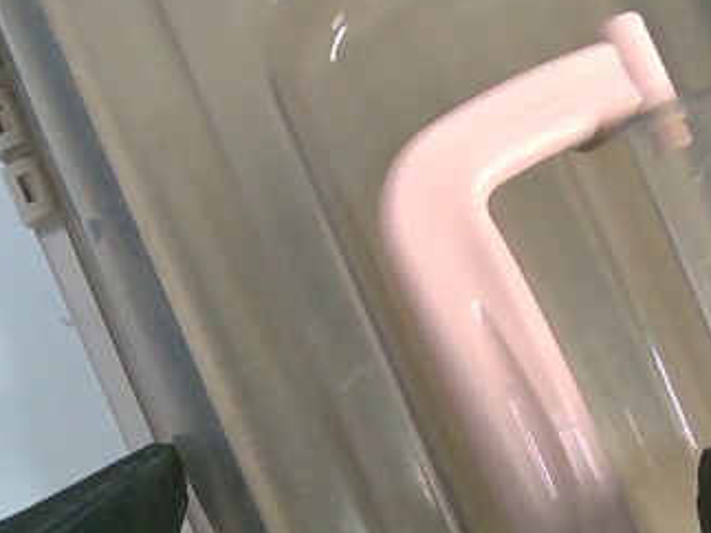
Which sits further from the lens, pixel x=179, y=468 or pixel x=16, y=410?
It would be pixel x=16, y=410.
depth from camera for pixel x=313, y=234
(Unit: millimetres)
I'd say 144 mm.
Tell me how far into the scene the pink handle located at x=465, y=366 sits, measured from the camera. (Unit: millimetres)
I'd estimate 129 mm.
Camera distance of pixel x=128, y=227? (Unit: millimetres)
137 mm.
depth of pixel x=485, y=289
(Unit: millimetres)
It's about 131 mm away.
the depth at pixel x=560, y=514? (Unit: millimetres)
Roughly 126 mm.
